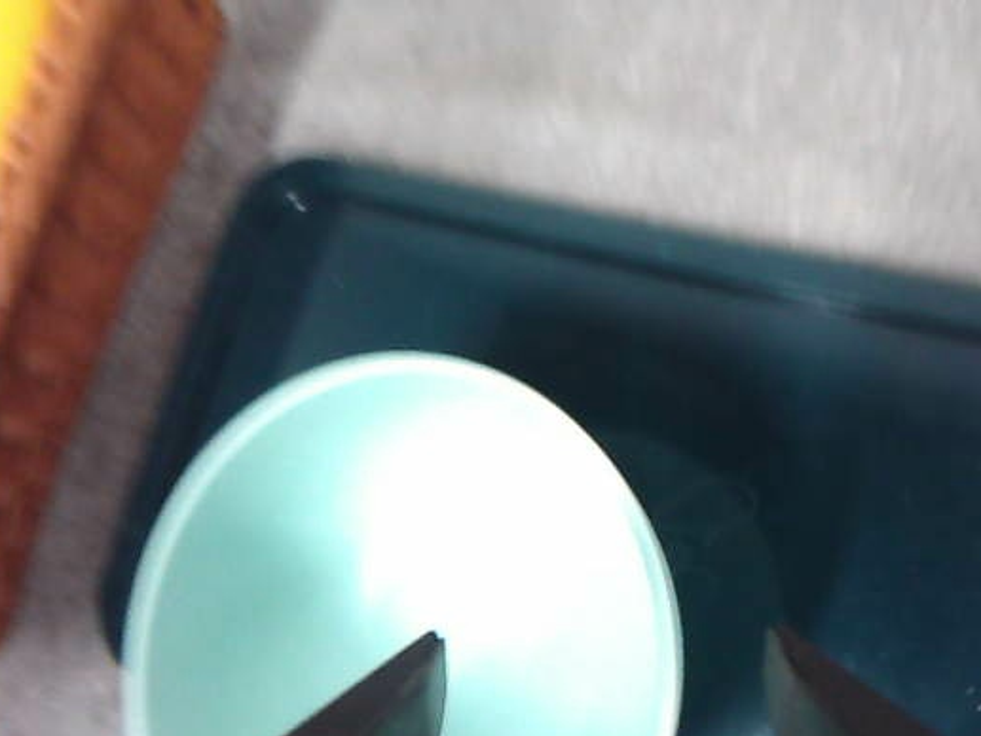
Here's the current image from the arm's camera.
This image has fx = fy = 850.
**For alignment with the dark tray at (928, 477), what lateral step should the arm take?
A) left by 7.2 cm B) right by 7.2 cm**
B

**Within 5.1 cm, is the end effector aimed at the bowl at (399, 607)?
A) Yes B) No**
B

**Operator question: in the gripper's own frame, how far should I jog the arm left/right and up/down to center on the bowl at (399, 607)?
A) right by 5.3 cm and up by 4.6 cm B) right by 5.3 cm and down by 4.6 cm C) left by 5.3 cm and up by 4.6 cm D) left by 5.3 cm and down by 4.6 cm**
D

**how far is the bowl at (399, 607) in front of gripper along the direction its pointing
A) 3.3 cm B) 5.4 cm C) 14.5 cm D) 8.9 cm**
D

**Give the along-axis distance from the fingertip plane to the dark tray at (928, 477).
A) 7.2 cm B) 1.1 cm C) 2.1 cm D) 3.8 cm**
A

